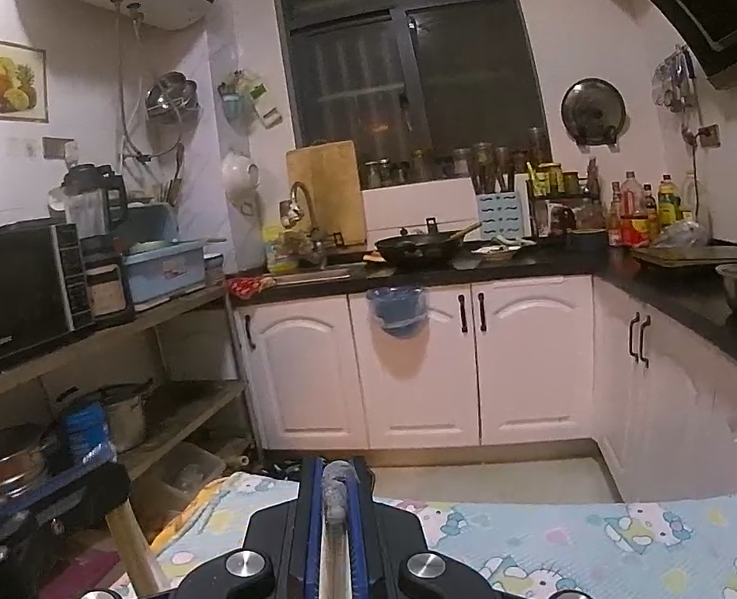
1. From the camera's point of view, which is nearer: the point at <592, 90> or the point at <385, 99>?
The point at <592, 90>.
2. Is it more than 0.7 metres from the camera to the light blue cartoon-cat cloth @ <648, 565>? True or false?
False.
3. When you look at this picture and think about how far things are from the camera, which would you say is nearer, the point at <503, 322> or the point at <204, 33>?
The point at <503, 322>.
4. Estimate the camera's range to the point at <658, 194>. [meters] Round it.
1.6 metres.
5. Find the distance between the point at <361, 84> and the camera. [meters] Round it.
2.2 metres.
